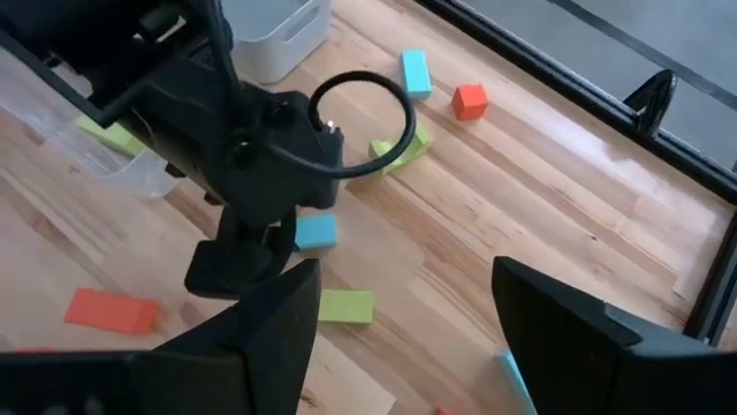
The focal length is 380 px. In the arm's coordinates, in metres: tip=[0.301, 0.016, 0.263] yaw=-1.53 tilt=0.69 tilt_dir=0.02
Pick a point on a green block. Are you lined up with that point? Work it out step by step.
Green block: at (347, 306)
Where the gripper would land if lowered straight down: (382, 318)
Offset right in the image ~ -0.036 m
Offset up in the image ~ 0.010 m
Image right, in the arm's axes = (cos(yaw), sin(yaw)) = (cos(-1.53), sin(-1.53)) = (0.041, -0.999)
Image up, in the arm's axes = (-sin(yaw), cos(yaw)) = (0.999, 0.041)
Move = offset right * image right + offset up * image up = -0.036 * (0.041, -0.999) + 0.010 * (0.999, 0.041) = (0.009, 0.036) m
Goal = tip + move = (0.301, 0.016) + (0.009, 0.036) = (0.310, 0.052) m
Distance to move = sqrt(0.009**2 + 0.036**2) = 0.037 m
Lined up (within 0.02 m)? 0.037 >= 0.02, so no
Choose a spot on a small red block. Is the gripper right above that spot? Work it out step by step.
Small red block: at (108, 311)
Where the gripper would land if lowered straight down: (382, 318)
Offset right in the image ~ -0.247 m
Offset up in the image ~ 0.001 m
Image right, in the arm's axes = (cos(yaw), sin(yaw)) = (cos(-1.53), sin(-1.53)) = (0.041, -0.999)
Image up, in the arm's axes = (-sin(yaw), cos(yaw)) = (0.999, 0.041)
Move = offset right * image right + offset up * image up = -0.247 * (0.041, -0.999) + 0.001 * (0.999, 0.041) = (-0.009, 0.247) m
Goal = tip + move = (0.301, 0.016) + (-0.009, 0.247) = (0.292, 0.263) m
Distance to move = sqrt((-0.009)**2 + 0.247**2) = 0.247 m
Lined up (within 0.02 m)? 0.247 >= 0.02, so no
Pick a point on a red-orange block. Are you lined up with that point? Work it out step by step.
Red-orange block: at (469, 97)
Where the gripper would land if lowered straight down: (382, 318)
Offset right in the image ~ 0.100 m
Offset up in the image ~ 0.245 m
Image right, in the arm's axes = (cos(yaw), sin(yaw)) = (cos(-1.53), sin(-1.53)) = (0.041, -0.999)
Image up, in the arm's axes = (-sin(yaw), cos(yaw)) = (0.999, 0.041)
Move = offset right * image right + offset up * image up = 0.100 * (0.041, -0.999) + 0.245 * (0.999, 0.041) = (0.249, -0.090) m
Goal = tip + move = (0.301, 0.016) + (0.249, -0.090) = (0.550, -0.074) m
Distance to move = sqrt(0.249**2 + (-0.090)**2) = 0.265 m
Lined up (within 0.02 m)? 0.265 >= 0.02, so no
